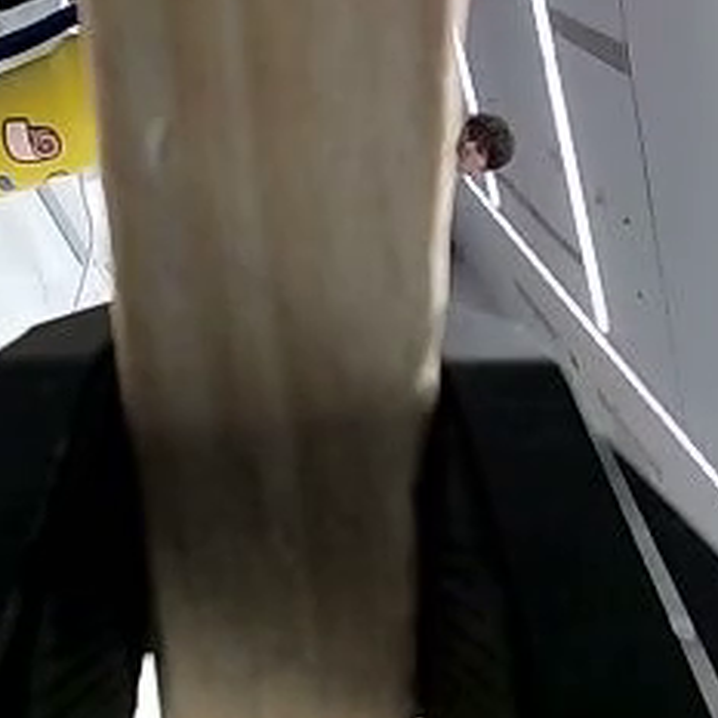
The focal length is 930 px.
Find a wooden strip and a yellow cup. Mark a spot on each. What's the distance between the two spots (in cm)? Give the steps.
Wooden strip: pixel (266, 13), depth: about 6.3 cm
Yellow cup: pixel (20, 127), depth: about 53.7 cm
Difference across the image: about 15.3 cm
Depth difference = 53.7 - 6.3 = 47.4 cm
Total distance = sqrt(difference across the image^2 + depth difference^2) = sqrt(15.3^2 + 47.4^2) = 49.8 cm
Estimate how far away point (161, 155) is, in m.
0.07
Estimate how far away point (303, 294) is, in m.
0.07
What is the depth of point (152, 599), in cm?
7.8
